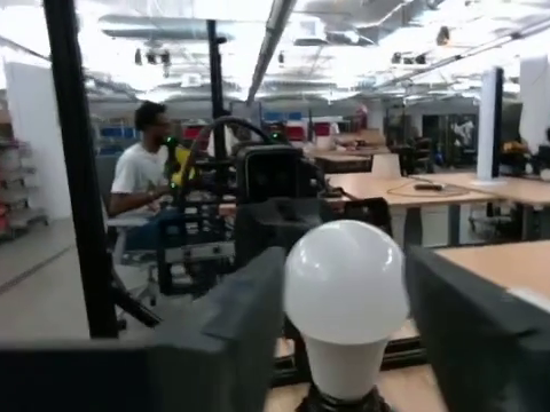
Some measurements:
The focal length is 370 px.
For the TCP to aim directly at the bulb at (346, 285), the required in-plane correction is 5 mm to the right and 28 mm down.
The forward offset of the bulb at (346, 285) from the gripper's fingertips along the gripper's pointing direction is 32 mm.
